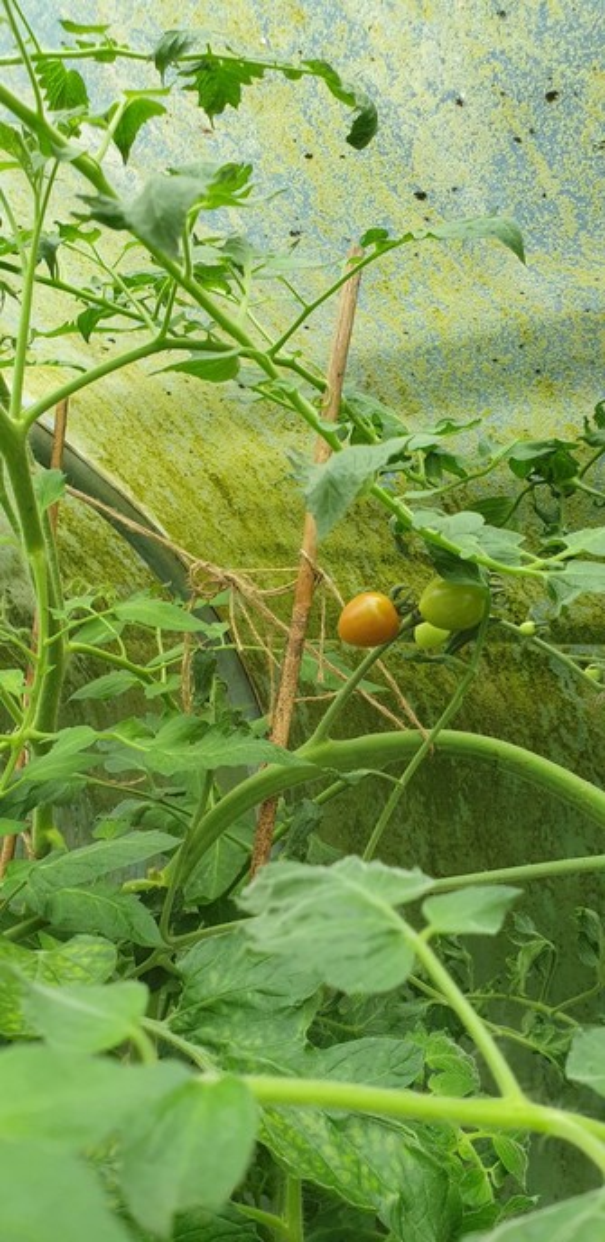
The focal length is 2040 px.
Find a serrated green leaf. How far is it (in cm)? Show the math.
Position in the image: (188, 748)
Endpoints: (105, 748), (298, 759)
Size in pixels = sqrt((298 - 105)**2 + (759 - 748)**2) = 193 px
Physical size ~ 13.2 cm
Depth = focal length * physical size / size in pixels = 2040 * 13.2 / 193 = 139.5 cm
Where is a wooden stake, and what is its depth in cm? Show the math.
Position in the image: (306, 562)
Endpoints: (251, 871), (354, 248)
Size in pixels = sqrt((354 - 251)**2 + (871 - 248)**2) = 631 px
Physical size ~ 46.3 cm
Depth = focal length * physical size / size in pixels = 2040 * 46.3 / 631 = 149.7 cm
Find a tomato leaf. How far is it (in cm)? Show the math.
Position in the image: (336, 919)
Endpoints: (239, 898), (407, 937)
Size in pixels = sqrt((407 - 239)**2 + (937 - 898)**2) = 172 px
Physical size ~ 7.0 cm
Depth = focal length * physical size / size in pixels = 2040 * 7.0 / 172 = 83.0 cm
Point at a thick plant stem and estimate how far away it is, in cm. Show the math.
Position in the image: (427, 746)
Endpoints: (365, 858), (488, 618)
Size in pixels = sqrt((488 - 365)**2 + (858 - 618)**2) = 270 px
Physical size ~ 20.0 cm
Depth = focal length * physical size / size in pixels = 2040 * 20.0 / 270 = 151.1 cm
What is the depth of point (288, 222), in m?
1.77
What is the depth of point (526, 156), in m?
1.59
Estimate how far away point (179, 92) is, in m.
1.76
